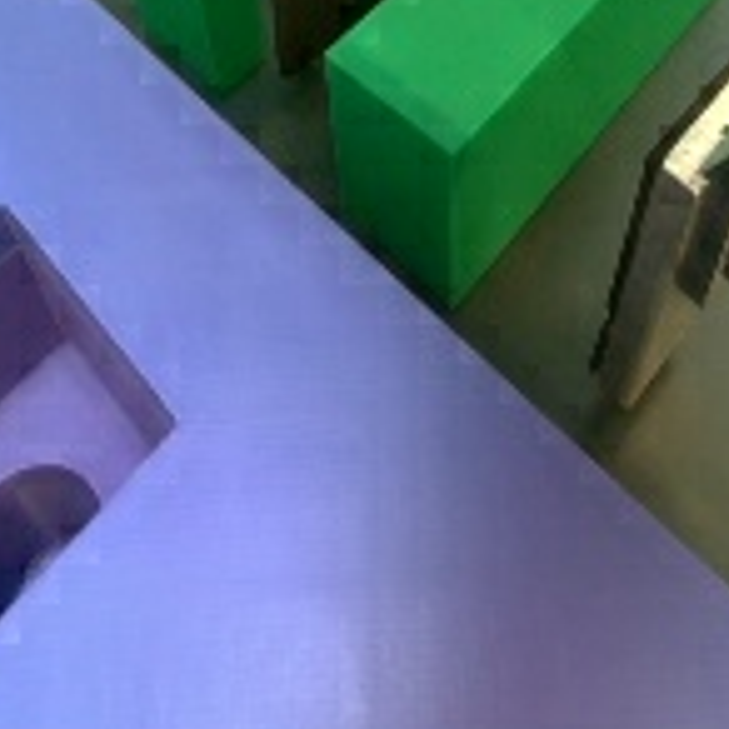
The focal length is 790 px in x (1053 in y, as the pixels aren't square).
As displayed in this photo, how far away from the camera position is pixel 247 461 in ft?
0.24

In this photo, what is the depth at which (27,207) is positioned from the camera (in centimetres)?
9.0

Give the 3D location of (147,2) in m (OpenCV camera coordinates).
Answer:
(-0.050, -0.063, 0.181)

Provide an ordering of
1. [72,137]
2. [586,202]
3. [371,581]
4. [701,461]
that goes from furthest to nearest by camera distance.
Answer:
[586,202]
[701,461]
[72,137]
[371,581]

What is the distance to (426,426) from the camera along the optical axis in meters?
0.07

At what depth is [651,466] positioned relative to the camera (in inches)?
5.05

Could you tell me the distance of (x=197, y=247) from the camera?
0.09 m

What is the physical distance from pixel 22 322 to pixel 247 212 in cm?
3.4

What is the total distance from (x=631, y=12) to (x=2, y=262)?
0.386 ft

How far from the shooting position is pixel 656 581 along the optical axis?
64 mm

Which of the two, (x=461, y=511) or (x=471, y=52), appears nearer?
(x=461, y=511)

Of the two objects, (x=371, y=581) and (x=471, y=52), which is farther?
(x=471, y=52)

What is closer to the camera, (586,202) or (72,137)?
(72,137)

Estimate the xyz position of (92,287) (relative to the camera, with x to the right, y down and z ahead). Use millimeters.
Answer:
(-29, -6, 84)

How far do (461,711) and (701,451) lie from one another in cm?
8.4

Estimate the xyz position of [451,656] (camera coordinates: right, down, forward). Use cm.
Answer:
(0.7, 1.8, 6.3)

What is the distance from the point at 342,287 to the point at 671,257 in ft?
0.19

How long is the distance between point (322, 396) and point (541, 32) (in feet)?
0.27

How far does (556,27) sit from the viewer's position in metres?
0.13

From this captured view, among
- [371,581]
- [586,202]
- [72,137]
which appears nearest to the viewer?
[371,581]

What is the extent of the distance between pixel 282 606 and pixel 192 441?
16mm

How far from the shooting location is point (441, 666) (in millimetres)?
63

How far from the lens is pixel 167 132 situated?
0.306ft
